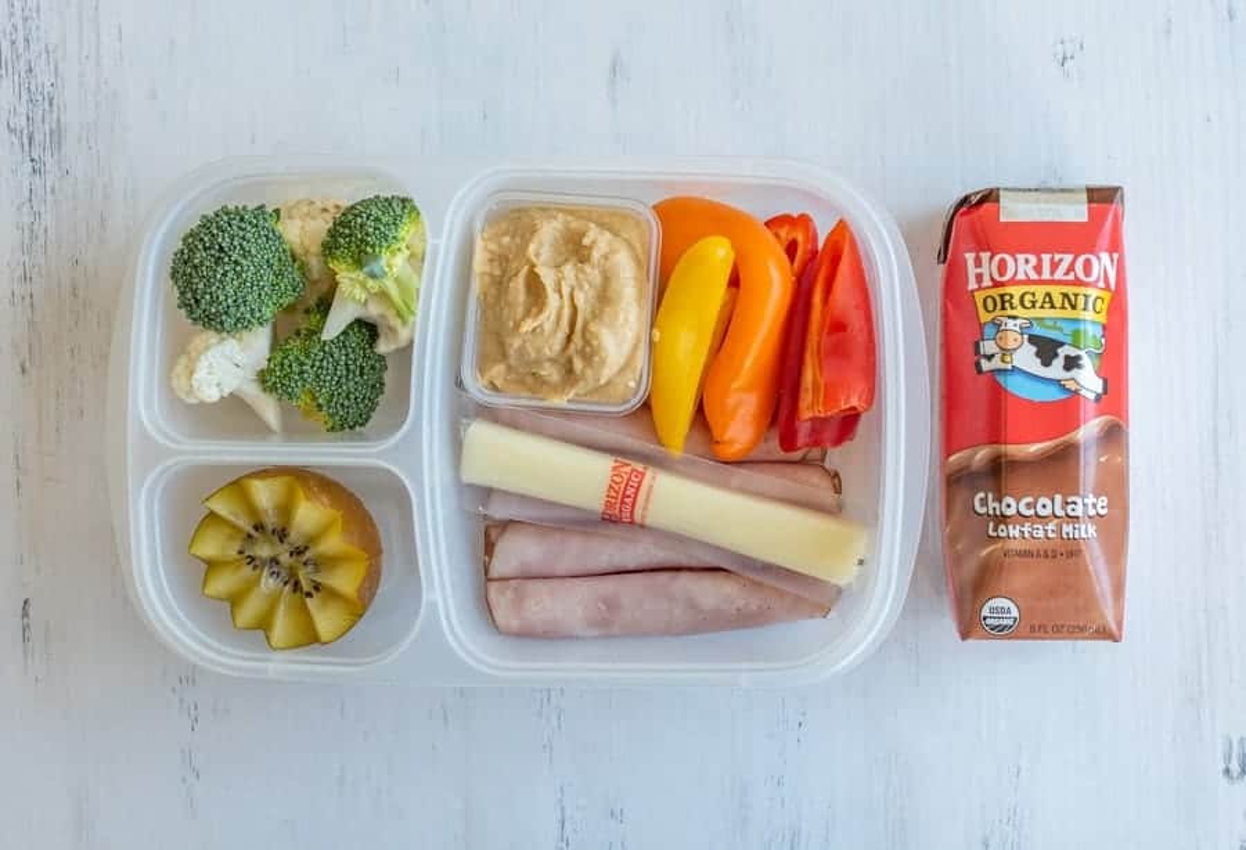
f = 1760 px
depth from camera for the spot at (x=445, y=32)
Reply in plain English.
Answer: The camera is separated from the spot at (x=445, y=32) by 0.585 metres.
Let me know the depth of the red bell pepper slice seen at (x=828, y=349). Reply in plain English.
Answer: The photo places the red bell pepper slice seen at (x=828, y=349) at a depth of 0.531 metres.
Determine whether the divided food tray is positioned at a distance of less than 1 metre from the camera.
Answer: yes
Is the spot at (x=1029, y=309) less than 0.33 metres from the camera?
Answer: no
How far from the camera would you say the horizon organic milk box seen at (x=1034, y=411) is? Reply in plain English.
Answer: Measured from the camera, the horizon organic milk box seen at (x=1034, y=411) is 0.532 metres away.
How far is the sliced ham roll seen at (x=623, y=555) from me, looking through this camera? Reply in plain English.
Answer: The estimated depth of the sliced ham roll seen at (x=623, y=555) from the camera is 0.550 metres.
